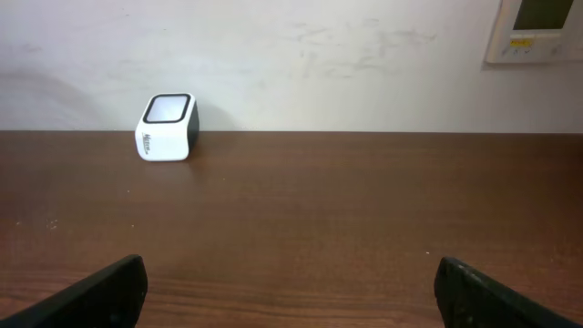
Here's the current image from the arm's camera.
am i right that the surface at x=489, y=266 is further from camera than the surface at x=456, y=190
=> No.
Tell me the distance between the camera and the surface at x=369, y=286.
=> 290 mm from the camera.
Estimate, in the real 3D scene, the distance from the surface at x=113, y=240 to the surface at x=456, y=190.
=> Straight line: 466 mm.
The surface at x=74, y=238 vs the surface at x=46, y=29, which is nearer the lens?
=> Should be the surface at x=74, y=238.
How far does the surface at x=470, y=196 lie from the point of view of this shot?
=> 418 mm or so.
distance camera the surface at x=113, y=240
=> Depth: 354 mm.
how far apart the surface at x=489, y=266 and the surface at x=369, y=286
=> approx 134 mm
